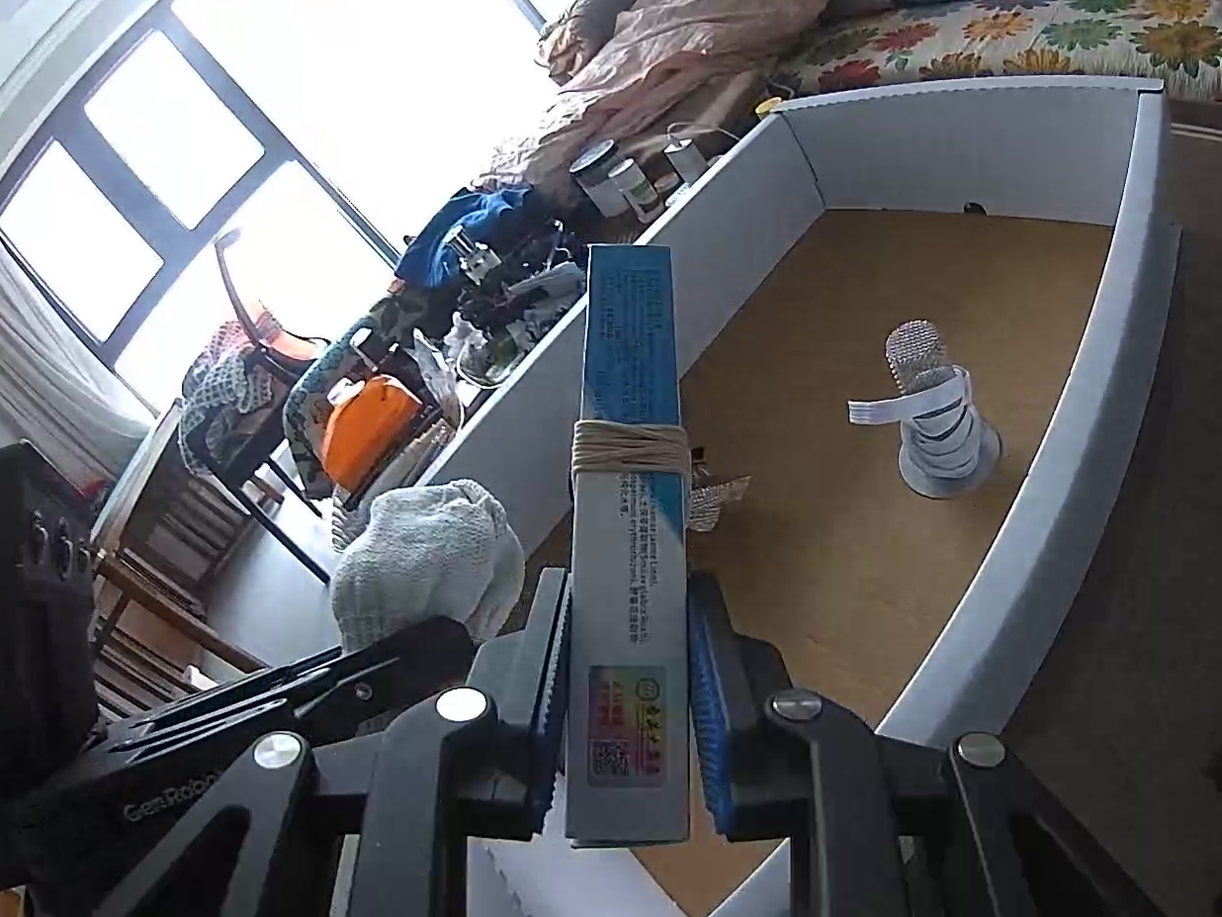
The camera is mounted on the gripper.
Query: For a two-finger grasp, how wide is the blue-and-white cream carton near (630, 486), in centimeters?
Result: 2.2
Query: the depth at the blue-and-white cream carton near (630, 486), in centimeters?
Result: 12.2
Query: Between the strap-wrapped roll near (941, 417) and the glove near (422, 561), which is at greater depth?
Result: strap-wrapped roll
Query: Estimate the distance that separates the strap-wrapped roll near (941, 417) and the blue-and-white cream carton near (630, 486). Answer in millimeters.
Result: 184
